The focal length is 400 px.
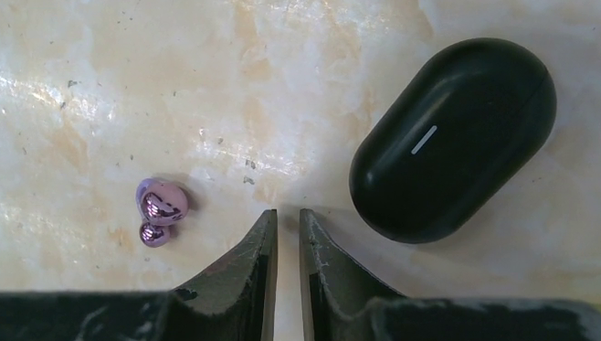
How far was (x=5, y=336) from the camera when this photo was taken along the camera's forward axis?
3.2 cm

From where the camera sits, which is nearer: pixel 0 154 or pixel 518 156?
pixel 518 156

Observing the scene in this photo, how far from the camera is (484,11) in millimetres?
117

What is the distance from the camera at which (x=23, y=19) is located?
0.17 meters

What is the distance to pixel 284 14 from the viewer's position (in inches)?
5.26

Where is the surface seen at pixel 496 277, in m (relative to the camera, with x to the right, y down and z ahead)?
(0.068, 0.037, 0.137)

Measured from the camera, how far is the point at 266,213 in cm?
14.2

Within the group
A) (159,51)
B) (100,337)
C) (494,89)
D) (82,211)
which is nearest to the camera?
(100,337)

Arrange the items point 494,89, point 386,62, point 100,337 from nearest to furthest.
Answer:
point 100,337, point 494,89, point 386,62

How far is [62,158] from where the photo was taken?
179 mm

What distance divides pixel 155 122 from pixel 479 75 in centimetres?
12.0

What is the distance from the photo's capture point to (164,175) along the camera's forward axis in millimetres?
165

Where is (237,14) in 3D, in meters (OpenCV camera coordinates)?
(-0.022, -0.055, 0.138)

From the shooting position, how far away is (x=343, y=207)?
0.15 m

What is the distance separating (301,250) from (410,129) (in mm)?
67

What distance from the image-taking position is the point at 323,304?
0.07m

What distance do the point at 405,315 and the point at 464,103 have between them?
0.09 meters

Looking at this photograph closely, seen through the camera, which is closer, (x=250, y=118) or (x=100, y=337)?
(x=100, y=337)

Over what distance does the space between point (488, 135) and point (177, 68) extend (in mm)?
111

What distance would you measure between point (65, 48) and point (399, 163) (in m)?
0.14

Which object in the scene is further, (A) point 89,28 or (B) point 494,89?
(A) point 89,28

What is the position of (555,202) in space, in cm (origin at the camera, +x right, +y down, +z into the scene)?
(8.1, 1.0, 12.5)

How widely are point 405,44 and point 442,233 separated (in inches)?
2.36
